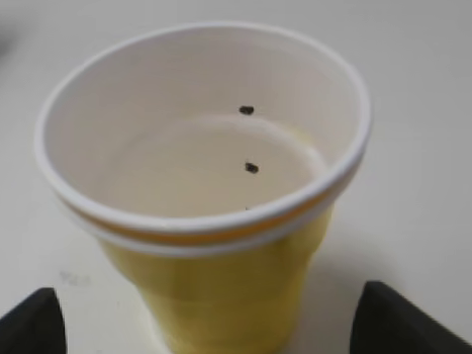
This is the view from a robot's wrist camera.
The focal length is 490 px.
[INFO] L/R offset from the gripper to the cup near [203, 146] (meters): 0.001 to the left
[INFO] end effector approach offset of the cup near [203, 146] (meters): 0.036
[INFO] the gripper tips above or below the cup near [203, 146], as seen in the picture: below
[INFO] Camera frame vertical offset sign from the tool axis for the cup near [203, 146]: up
